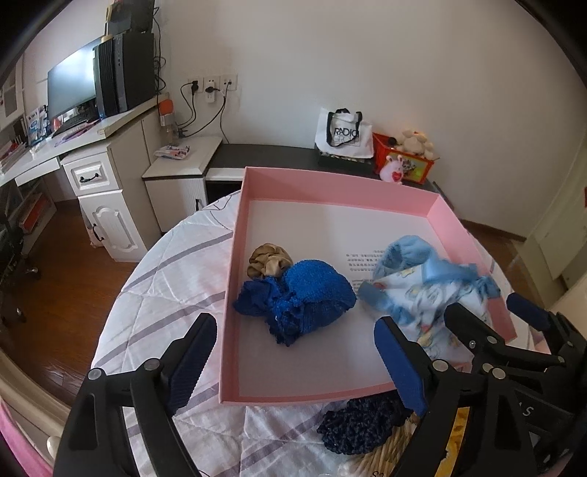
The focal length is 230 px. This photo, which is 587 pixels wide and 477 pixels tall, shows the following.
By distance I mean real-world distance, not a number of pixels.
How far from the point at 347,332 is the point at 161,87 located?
4.340ft

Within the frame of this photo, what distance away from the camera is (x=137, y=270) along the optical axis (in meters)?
0.212

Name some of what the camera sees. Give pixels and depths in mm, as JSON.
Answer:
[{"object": "blue knit", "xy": [305, 297], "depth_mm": 162}, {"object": "pink box", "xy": [330, 185], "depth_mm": 298}]

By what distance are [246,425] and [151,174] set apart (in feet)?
3.399

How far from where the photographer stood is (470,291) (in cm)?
13.8

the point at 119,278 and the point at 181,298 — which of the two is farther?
the point at 119,278

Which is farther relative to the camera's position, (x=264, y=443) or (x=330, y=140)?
(x=330, y=140)

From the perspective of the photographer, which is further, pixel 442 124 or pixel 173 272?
pixel 442 124

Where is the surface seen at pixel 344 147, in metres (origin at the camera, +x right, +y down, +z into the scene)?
(0.245, -0.549, 1.018)

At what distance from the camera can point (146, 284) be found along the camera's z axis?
0.657ft

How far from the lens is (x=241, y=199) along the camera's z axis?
0.242m

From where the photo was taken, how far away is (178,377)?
6.7 cm

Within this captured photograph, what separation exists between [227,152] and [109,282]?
3.107ft

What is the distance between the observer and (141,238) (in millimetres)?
905

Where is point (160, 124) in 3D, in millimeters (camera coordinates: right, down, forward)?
(-650, -660, 847)

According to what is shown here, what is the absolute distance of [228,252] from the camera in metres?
0.236

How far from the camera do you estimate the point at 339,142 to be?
1.009 m

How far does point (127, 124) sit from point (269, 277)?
97.0 cm
